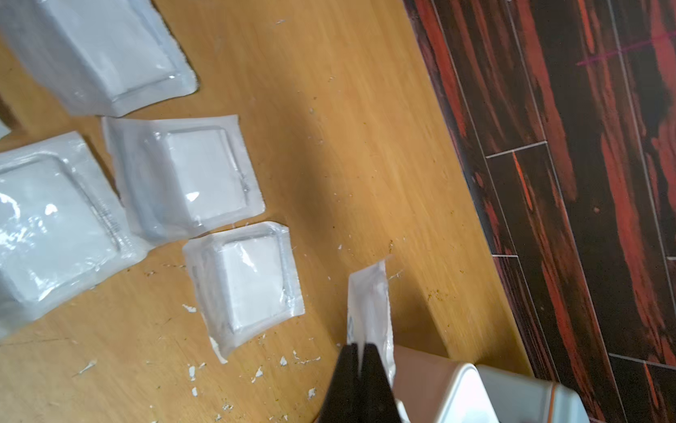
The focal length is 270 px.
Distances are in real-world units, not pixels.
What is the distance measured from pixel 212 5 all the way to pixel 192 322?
0.958 ft

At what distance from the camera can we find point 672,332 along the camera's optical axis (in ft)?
1.466

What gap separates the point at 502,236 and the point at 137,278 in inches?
24.72

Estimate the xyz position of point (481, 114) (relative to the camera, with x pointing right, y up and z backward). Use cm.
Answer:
(27.3, 17.2, -49.5)

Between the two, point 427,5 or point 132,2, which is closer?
point 132,2

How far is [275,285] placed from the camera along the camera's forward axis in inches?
11.33

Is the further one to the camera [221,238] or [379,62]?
[379,62]

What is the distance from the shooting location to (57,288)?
0.647 feet

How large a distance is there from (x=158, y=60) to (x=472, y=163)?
1.753 ft

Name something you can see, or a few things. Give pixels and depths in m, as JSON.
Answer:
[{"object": "gauze packets", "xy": [187, 176], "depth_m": 0.252}]

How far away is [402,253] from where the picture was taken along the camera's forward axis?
1.380 feet

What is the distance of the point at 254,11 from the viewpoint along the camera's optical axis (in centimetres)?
31.1

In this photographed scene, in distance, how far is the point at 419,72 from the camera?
506 millimetres

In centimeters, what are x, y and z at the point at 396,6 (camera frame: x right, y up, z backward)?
(10.7, 35.0, -48.3)

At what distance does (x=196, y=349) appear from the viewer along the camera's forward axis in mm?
246

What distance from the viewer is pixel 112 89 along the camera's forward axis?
0.225m

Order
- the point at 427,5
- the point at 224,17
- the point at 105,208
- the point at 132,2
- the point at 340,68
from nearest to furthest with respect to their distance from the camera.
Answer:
the point at 105,208 < the point at 132,2 < the point at 224,17 < the point at 340,68 < the point at 427,5

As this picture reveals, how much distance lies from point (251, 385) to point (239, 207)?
0.160 m
